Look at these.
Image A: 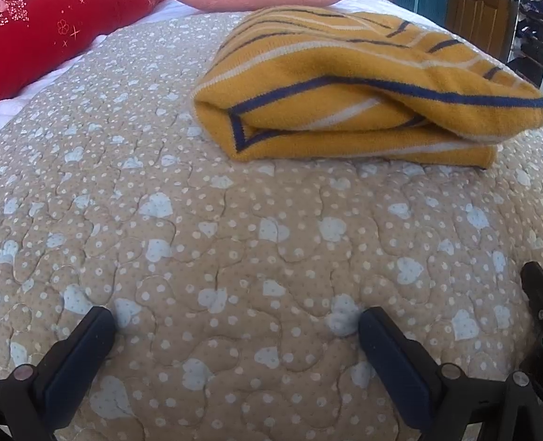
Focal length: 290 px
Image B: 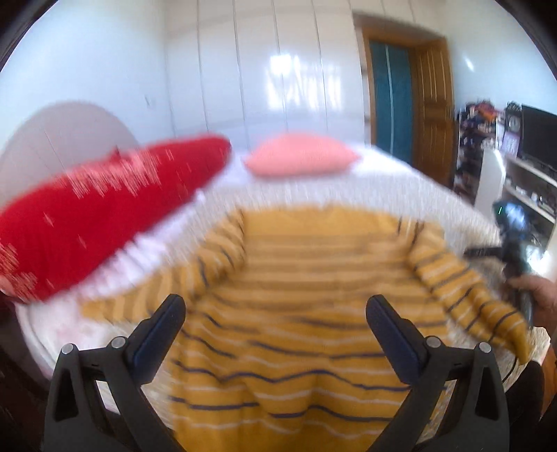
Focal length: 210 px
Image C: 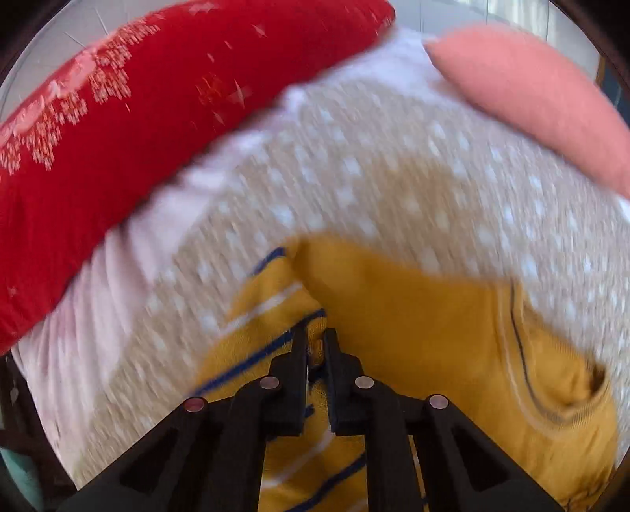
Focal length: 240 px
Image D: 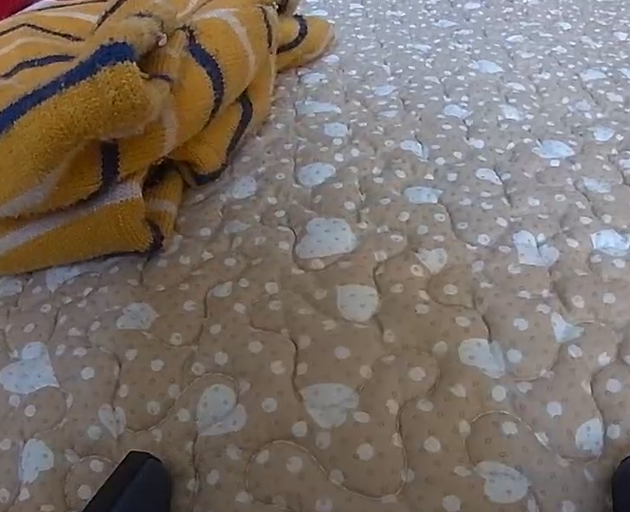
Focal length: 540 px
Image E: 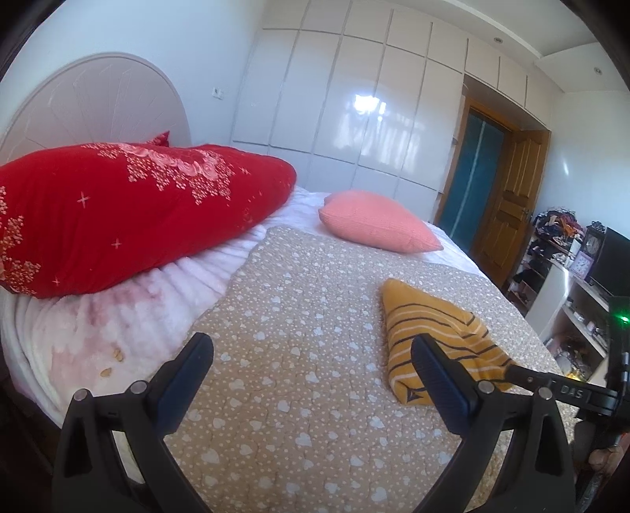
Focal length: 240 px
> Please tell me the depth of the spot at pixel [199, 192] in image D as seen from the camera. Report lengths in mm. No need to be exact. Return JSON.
{"value_mm": 195}
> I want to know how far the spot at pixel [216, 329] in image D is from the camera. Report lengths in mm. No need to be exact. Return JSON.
{"value_mm": 139}
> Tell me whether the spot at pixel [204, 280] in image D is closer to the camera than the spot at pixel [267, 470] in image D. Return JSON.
{"value": false}
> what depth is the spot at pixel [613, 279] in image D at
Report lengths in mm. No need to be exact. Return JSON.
{"value_mm": 132}
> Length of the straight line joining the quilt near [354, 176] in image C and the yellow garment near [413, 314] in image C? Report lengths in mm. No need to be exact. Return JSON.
{"value_mm": 120}
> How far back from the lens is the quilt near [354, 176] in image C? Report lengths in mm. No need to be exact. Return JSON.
{"value_mm": 185}
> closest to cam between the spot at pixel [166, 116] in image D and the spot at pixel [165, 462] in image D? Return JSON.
{"value": "spot at pixel [165, 462] in image D"}
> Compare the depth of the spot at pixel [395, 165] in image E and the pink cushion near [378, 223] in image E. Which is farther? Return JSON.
{"value": "spot at pixel [395, 165] in image E"}
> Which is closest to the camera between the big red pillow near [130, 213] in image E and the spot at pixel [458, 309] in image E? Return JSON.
{"value": "big red pillow near [130, 213] in image E"}
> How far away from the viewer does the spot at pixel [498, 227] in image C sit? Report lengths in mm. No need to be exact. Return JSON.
{"value_mm": 149}
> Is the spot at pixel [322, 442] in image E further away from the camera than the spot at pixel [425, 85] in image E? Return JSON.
{"value": false}
